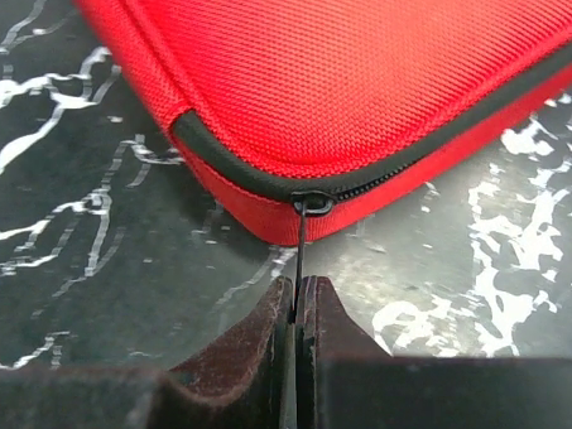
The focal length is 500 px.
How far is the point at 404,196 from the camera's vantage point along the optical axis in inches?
9.25

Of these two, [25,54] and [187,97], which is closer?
[187,97]

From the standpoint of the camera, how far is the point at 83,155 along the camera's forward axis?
241 millimetres

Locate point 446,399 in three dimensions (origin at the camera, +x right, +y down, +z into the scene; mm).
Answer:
(10, 12, 31)

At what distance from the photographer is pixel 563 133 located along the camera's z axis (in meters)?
0.241

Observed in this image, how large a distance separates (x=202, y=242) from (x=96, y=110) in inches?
3.26

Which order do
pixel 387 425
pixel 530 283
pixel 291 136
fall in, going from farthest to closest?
1. pixel 530 283
2. pixel 291 136
3. pixel 387 425

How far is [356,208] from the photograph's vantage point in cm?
18.3

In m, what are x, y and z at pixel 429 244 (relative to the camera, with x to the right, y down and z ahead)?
(0.068, 0.014, 0.230)

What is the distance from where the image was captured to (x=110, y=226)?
0.233m

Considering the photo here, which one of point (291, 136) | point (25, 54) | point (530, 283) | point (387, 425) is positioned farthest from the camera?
point (25, 54)

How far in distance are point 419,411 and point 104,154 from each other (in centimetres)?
23.3

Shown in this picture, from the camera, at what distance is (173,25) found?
0.490 feet

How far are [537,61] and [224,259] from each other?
14.9 centimetres

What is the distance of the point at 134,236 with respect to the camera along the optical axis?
0.762 ft

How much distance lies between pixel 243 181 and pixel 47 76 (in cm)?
15.7

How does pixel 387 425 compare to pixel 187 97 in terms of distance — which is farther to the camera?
pixel 187 97

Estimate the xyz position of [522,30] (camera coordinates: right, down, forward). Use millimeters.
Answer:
(71, -55, 145)

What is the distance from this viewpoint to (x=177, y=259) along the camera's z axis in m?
0.230

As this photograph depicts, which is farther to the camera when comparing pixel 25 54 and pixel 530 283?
pixel 25 54

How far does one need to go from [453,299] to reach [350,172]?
115mm

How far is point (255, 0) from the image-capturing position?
5.79 inches

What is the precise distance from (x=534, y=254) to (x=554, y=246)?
1.1cm
